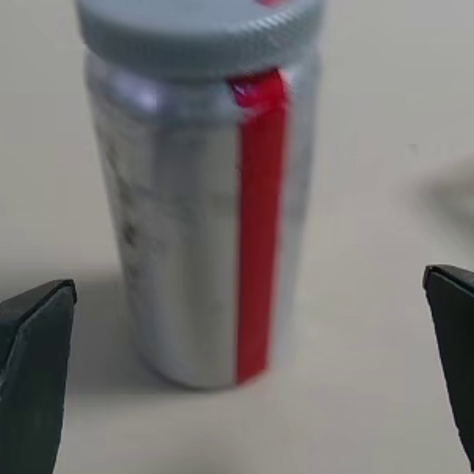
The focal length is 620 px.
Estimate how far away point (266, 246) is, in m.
0.145
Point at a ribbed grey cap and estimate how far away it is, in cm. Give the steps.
Position in the image: (186, 7)
Opposite edges: (77, 10), (323, 2)
Span in the image = √((323 − 77)² + (10 − 2)²) = 246 px
Real span ≈ 4.7 cm
Depth = focal length × real span ÷ span in the image = 620 × 4.7 ÷ 246 = 11.8 cm
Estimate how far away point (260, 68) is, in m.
0.112
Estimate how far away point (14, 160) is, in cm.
26.1
